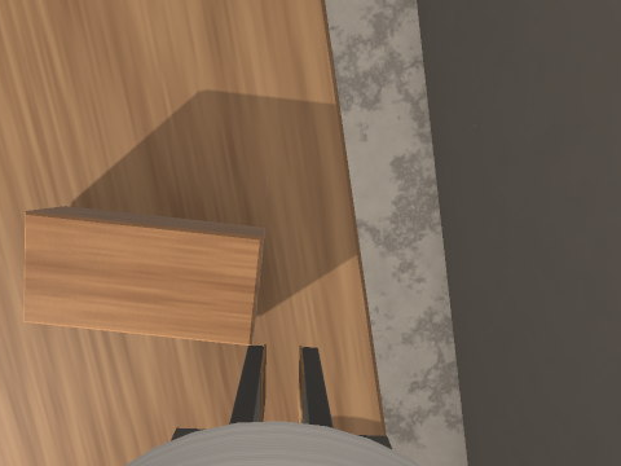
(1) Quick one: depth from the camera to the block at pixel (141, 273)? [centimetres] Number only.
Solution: 13.3
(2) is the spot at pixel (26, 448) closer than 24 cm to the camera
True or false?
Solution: true
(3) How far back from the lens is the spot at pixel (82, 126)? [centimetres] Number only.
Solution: 15.0
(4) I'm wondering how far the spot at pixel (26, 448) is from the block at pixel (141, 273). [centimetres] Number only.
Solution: 11.9
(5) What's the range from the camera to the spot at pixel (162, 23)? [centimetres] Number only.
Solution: 14.8
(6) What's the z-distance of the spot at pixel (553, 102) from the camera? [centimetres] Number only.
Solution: 52.4
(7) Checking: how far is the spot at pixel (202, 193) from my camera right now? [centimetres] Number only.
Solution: 15.9
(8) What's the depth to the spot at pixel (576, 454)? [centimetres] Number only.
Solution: 60.2
